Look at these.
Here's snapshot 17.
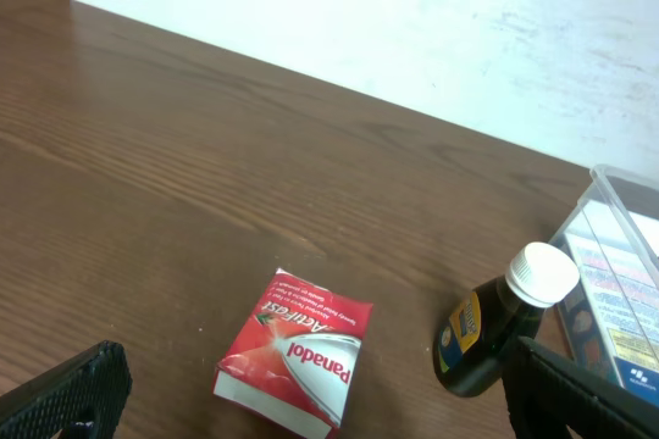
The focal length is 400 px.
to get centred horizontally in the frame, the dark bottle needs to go left.
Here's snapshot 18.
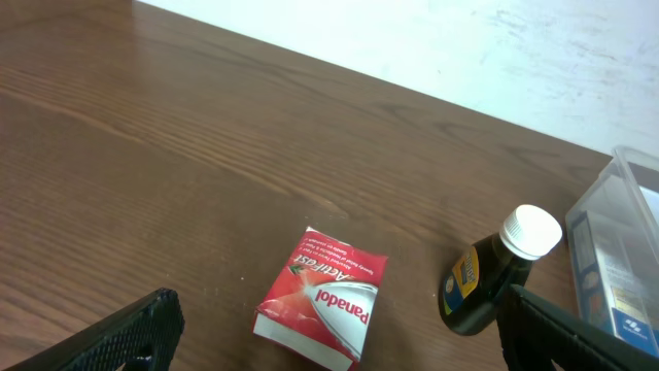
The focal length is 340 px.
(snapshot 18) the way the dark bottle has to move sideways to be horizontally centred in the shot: left.
